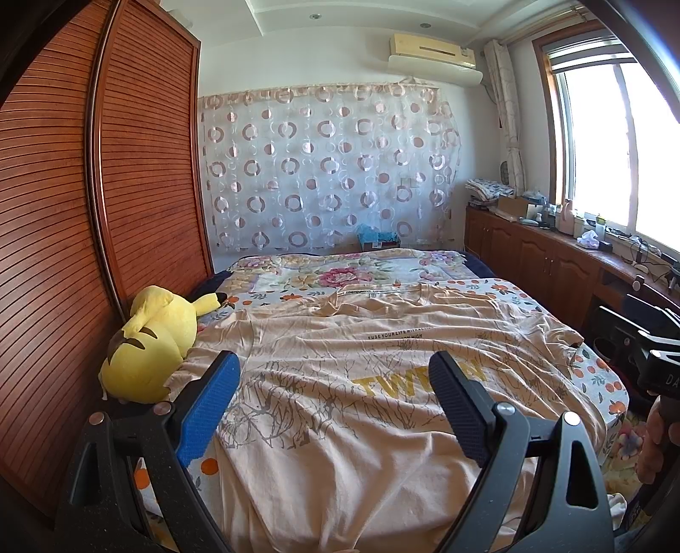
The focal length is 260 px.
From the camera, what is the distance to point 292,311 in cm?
46.1

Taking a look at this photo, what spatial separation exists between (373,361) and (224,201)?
209.2cm

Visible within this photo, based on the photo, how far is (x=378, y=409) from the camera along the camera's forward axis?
0.258 metres

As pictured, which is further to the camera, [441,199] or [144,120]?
[441,199]

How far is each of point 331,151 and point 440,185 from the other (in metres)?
0.939

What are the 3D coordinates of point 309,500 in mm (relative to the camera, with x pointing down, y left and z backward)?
(177, 21, -166)

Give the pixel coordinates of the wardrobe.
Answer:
[85, 212]

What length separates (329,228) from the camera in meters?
2.148

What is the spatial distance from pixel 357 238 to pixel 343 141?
813 millimetres

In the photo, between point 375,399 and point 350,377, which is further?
point 350,377

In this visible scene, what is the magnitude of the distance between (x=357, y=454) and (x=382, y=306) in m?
0.273

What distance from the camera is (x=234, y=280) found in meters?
1.144

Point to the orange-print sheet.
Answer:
(595,383)

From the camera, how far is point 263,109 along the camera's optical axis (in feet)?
5.611

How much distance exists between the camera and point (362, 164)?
6.388 feet

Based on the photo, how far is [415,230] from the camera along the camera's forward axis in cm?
213.9

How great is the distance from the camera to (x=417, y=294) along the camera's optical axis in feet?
1.629

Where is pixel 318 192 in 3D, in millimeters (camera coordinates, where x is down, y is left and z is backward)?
(-753, 120, -2028)

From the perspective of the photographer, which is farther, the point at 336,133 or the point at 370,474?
the point at 336,133
